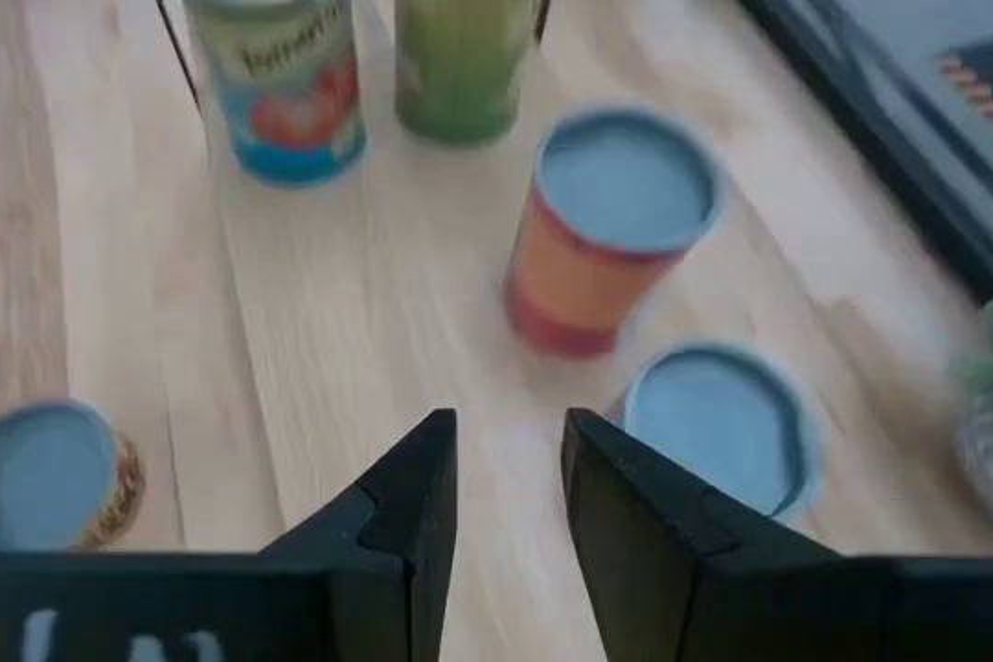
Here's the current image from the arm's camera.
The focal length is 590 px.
**Assuming the tomato-labelled tin at 280,83 stays put, should the short tin at 723,427 be carried down or up in the picture to reach it?
(a) down (b) up**
b

**Looking at this image, is the short tin at 723,427 placed to the right or the left of the tomato-labelled tin at 280,83?
(a) left (b) right**
b

**Would a rightward motion of the gripper carry it toward the orange-red tin at 605,228?
(a) No (b) Yes**
b

